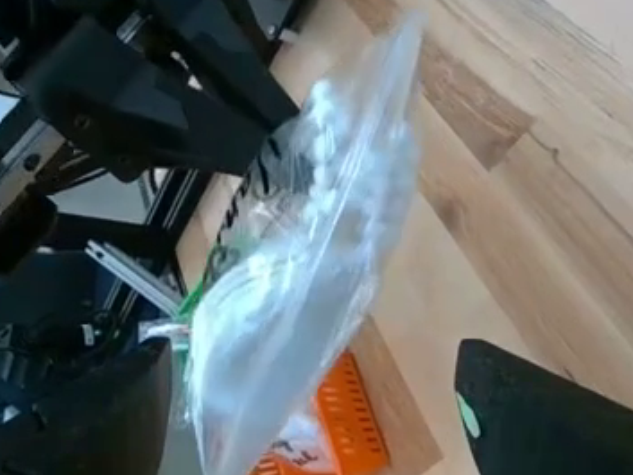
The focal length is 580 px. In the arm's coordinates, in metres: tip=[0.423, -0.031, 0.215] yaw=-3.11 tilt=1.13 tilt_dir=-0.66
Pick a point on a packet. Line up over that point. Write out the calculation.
Packet: pixel (312, 244)
Where the gripper would land: (316, 361)
Offset right in the image ≈ 0.011 m
Offset up in the image ≈ 0.019 m
Image right, in the arm's axes = (cos(yaw), sin(yaw)) = (cos(-3.11), sin(-3.11)) = (-1.000, -0.032)
Image up, in the arm's axes = (-sin(yaw), cos(yaw)) = (0.032, -1.000)
Move = offset right × image right + offset up × image up = 0.011 × (-1.000, -0.032) + 0.019 × (0.032, -1.000) = (-0.010, -0.019) m
New position = tip + move = (0.423, -0.031) + (-0.010, -0.019) = (0.413, -0.050) m
Length of the move = √((-0.010)² + (-0.019)²) = 0.021 m
Lined up to begin with (within 0.02 m)? 0.021 ≥ 0.02, so no
